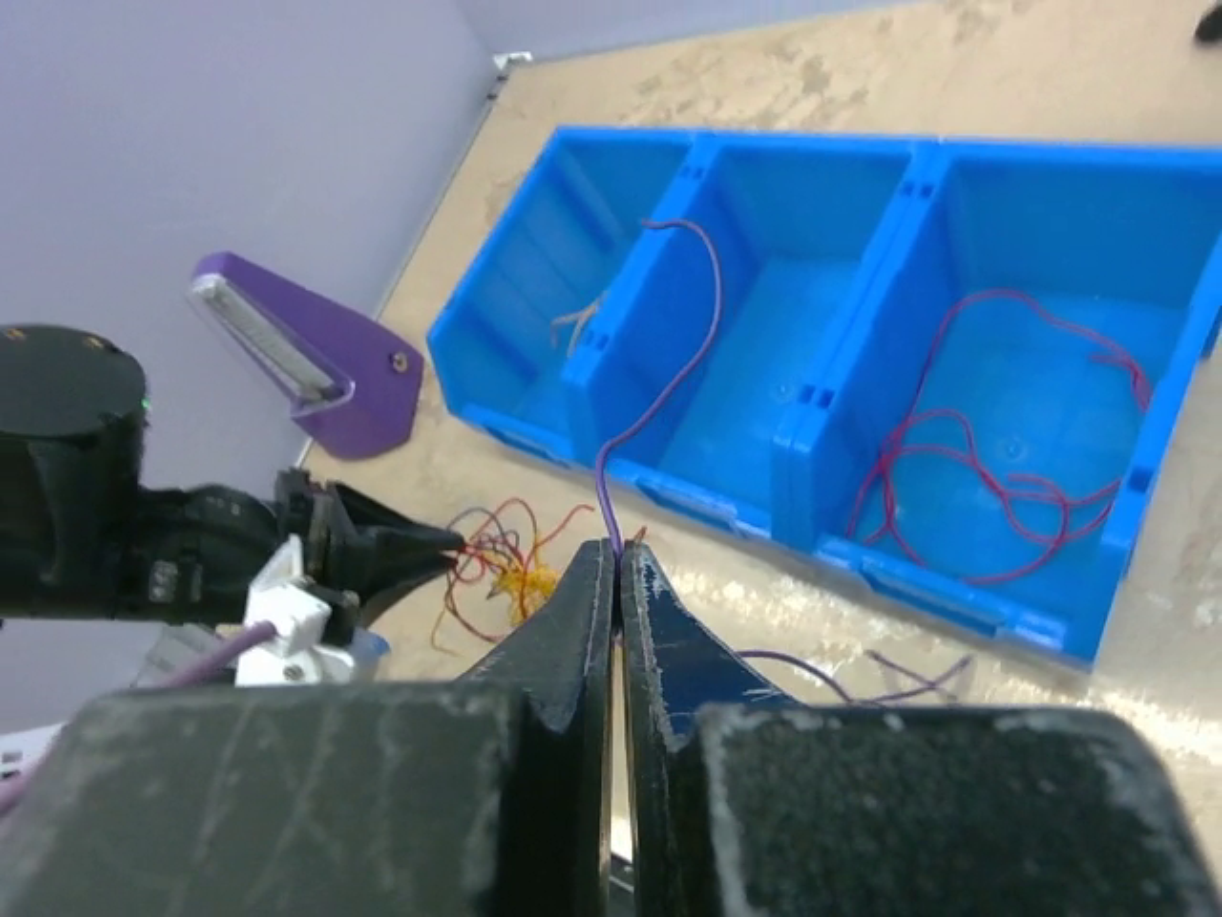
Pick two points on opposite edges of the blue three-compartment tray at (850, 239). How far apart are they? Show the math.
Actual span ≈ 24.4 cm
Opposite edges: (747, 537), (897, 138)
Span in the image = sqrt((897 - 747)^2 + (537 - 138)^2) = 426 px
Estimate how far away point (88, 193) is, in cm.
61.6
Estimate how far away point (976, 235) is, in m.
0.44
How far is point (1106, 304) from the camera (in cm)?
44.2
